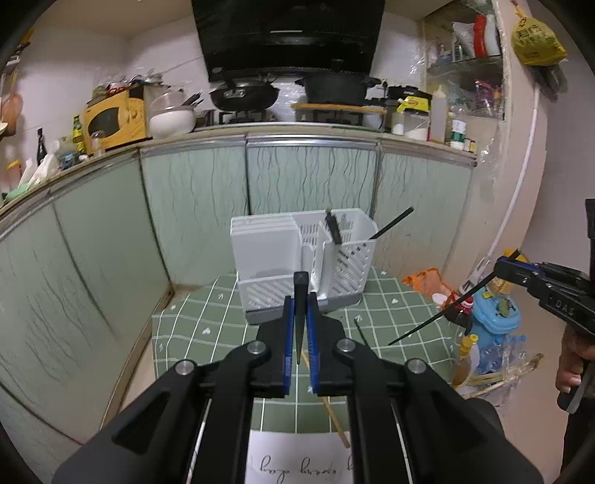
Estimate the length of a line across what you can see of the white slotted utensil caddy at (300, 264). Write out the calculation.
Physical size ≈ 23.3 cm
Endpoints: (237, 270), (371, 259)
Size in the image = sqrt((371 - 237)^2 + (270 - 259)^2) = 134 px
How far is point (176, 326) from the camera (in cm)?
38.4
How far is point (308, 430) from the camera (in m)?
0.245
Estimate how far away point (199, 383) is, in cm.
6.3
